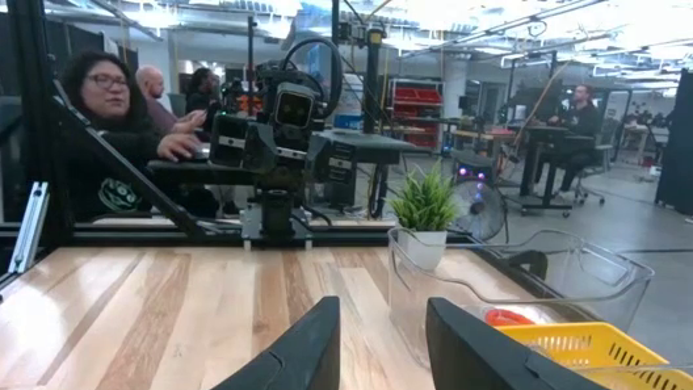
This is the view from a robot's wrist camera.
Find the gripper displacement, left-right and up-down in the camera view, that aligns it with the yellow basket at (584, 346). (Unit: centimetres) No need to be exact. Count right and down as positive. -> [+22, +19]
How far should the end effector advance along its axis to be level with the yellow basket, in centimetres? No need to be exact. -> 25
